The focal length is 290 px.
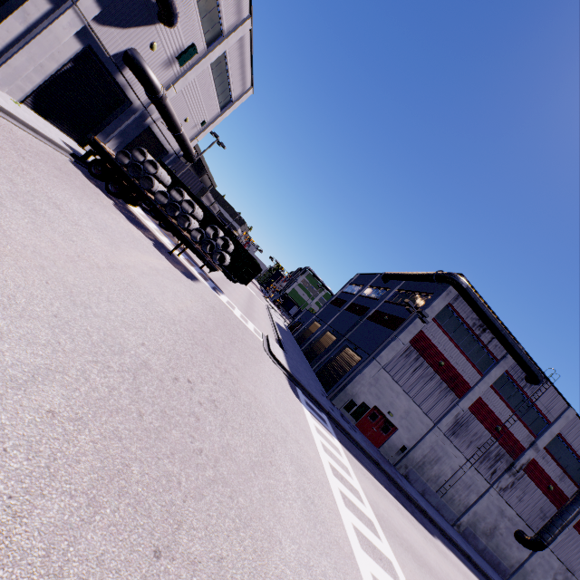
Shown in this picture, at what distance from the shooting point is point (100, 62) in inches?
619

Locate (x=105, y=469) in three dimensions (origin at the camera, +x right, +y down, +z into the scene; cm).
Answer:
(-224, 218, 352)

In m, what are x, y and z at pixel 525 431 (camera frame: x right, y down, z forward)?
(20.78, 12.53, 25.62)

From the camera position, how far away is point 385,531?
10.4 m

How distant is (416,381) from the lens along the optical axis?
2412cm

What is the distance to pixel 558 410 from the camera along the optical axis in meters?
25.9

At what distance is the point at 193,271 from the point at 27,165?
10505 millimetres

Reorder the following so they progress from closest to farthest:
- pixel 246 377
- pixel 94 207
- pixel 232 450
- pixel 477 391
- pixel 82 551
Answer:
1. pixel 82 551
2. pixel 232 450
3. pixel 246 377
4. pixel 94 207
5. pixel 477 391

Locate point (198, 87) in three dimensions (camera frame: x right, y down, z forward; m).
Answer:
(-7.23, -15.91, 22.78)

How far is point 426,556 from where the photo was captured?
12.1 metres

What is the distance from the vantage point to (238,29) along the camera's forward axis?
67.9 feet

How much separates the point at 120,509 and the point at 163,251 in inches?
580

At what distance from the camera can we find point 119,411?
4414mm

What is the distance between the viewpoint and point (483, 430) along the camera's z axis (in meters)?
25.1

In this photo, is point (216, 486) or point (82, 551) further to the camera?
point (216, 486)

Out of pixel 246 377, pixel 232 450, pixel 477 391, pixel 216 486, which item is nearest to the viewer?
pixel 216 486

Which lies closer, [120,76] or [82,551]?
[82,551]

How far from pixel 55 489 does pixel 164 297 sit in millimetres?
7827

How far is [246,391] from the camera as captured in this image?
31.9ft

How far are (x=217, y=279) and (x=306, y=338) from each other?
20136 mm

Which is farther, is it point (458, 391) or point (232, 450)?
point (458, 391)

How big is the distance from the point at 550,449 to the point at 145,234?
37.4 metres

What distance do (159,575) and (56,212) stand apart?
9078 mm
